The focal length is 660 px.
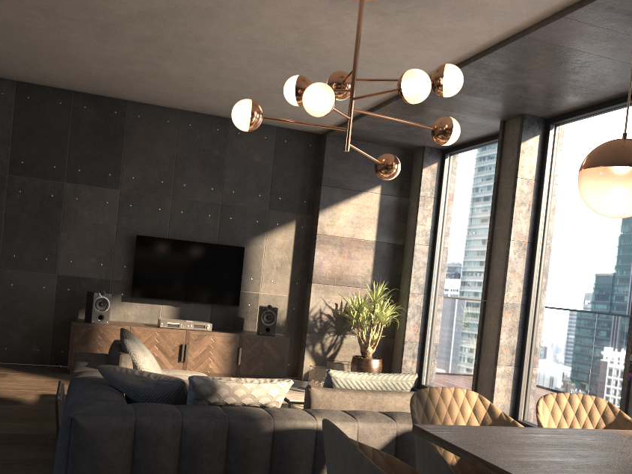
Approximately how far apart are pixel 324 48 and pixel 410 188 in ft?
11.4

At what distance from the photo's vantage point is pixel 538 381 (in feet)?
20.2

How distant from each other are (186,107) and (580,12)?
4.64m

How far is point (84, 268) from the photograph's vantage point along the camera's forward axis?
735 cm

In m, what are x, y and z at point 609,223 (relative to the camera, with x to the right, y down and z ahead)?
(2.45, -0.10, 5.62)

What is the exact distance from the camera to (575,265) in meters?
5.91

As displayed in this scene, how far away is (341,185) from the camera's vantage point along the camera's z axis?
8.21m

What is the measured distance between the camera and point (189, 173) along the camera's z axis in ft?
25.6

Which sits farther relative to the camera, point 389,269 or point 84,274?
point 389,269

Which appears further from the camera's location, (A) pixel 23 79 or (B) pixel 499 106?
(A) pixel 23 79

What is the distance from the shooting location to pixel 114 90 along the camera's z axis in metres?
7.24

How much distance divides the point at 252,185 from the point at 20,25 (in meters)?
3.22

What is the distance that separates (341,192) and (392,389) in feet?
16.0

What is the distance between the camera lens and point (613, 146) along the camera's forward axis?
6.55 feet

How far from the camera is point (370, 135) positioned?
314 inches

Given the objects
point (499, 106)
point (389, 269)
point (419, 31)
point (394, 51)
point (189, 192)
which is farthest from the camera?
point (389, 269)

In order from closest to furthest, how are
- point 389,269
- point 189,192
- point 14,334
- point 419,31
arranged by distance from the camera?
point 419,31
point 14,334
point 189,192
point 389,269

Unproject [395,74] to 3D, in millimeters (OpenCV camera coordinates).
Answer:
(674, -1379, 5804)

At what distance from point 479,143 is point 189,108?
3.30 m

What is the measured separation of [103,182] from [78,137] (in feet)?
1.79

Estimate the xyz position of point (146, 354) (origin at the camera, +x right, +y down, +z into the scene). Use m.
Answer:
(-1.06, 0.73, 4.09)

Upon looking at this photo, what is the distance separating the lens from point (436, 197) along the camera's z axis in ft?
27.2
